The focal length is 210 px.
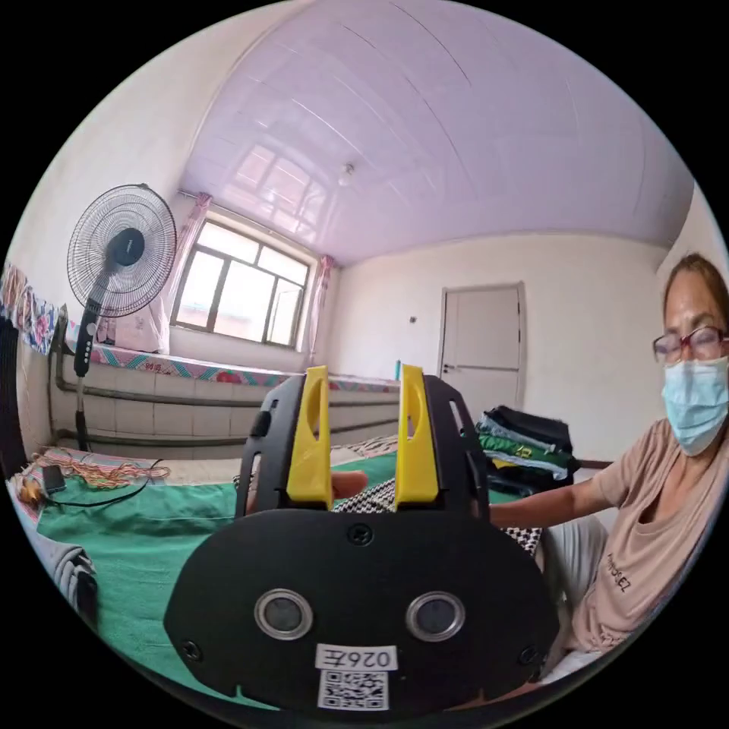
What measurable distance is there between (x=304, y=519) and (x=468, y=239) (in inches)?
178.15

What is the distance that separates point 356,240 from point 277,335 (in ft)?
8.278

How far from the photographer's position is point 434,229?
323.4cm

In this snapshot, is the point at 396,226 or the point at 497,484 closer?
the point at 497,484

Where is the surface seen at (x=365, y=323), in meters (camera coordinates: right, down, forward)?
(-0.023, -0.995, 4.404)

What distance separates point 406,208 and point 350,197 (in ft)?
2.992

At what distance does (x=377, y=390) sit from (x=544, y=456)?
201.4cm

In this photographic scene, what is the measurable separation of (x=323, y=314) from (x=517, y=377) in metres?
4.029

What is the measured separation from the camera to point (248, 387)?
1406 mm

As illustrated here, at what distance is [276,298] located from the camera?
4.025 meters

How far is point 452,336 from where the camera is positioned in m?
3.378

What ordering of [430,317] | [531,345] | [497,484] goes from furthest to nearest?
1. [430,317]
2. [531,345]
3. [497,484]

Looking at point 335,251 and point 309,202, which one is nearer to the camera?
point 309,202

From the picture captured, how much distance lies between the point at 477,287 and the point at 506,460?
319.5 centimetres

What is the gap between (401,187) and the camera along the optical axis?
2.395m

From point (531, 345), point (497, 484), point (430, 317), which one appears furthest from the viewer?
point (430, 317)

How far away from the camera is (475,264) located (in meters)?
3.211

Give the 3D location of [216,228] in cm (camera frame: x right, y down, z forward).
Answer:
(-272.4, -257.1, 277.0)

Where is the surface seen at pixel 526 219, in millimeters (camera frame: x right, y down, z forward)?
(2570, -2446, 2325)

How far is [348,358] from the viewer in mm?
4529

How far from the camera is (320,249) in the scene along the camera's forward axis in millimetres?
4260

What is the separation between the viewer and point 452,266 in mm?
3472

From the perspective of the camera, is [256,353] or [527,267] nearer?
[527,267]
